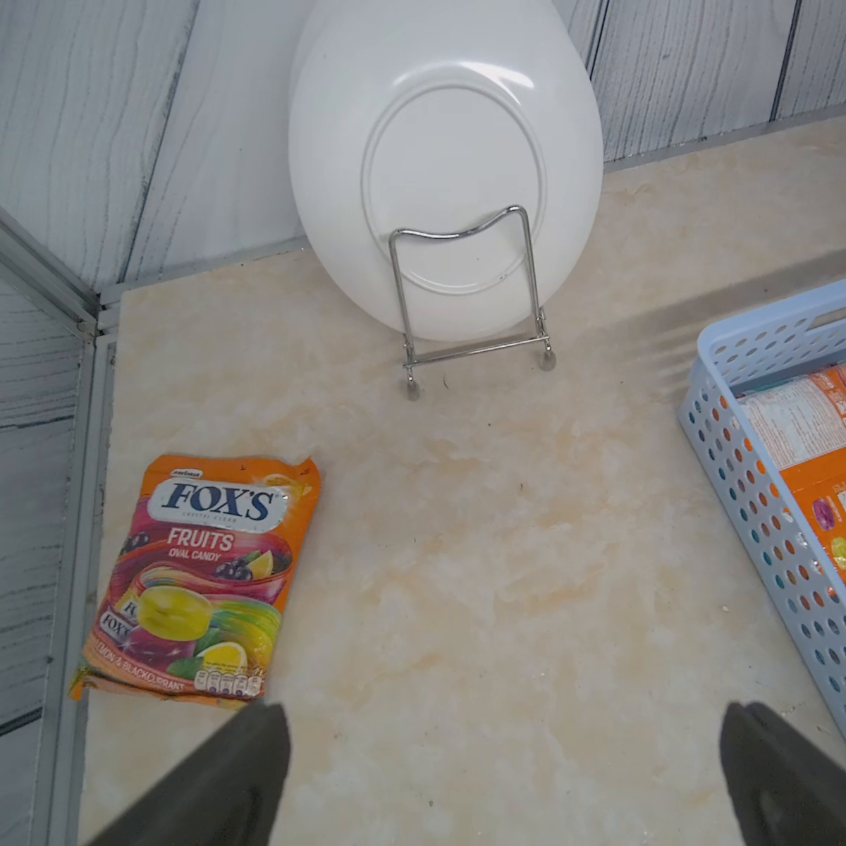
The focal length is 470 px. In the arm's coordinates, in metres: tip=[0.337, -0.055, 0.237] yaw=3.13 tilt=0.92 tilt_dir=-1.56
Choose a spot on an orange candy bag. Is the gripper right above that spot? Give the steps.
Orange candy bag: at (184, 636)
Spot straight below the gripper: (505, 702)
Error right in the picture ≈ -0.201 m
Error up in the picture ≈ 0.037 m
Picture right, in the arm's axes = (cos(yaw), sin(yaw)) = (cos(3.13), sin(3.13)) = (-1.000, 0.012)
Picture up, in the arm's axes = (-sin(yaw), cos(yaw)) = (-0.012, -1.000)
Move = error right · picture right + error up · picture up = -0.201 · (-1.000, 0.012) + 0.037 · (-0.012, -1.000) = (0.201, -0.039) m
New position = tip + move = (0.337, -0.055) + (0.201, -0.039) = (0.538, -0.094) m
Length of the move = √(0.201² + (-0.039)²) = 0.205 m
Lined up (within 0.02 m)? 0.205 ≥ 0.02, so no
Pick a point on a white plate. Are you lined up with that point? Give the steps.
White plate: at (442, 98)
Spot straight below the gripper: (505, 702)
Error right in the picture ≈ -0.026 m
Error up in the picture ≈ 0.278 m
Picture right, in the arm's axes = (cos(yaw), sin(yaw)) = (cos(3.13), sin(3.13)) = (-1.000, 0.012)
Picture up, in the arm's axes = (-sin(yaw), cos(yaw)) = (-0.012, -1.000)
Move = error right · picture right + error up · picture up = -0.026 · (-1.000, 0.012) + 0.278 · (-0.012, -1.000) = (0.023, -0.278) m
New position = tip + move = (0.337, -0.055) + (0.023, -0.278) = (0.360, -0.333) m
Length of the move = √(0.023² + (-0.278)²) = 0.279 m
Lined up (within 0.02 m)? 0.279 ≥ 0.02, so no
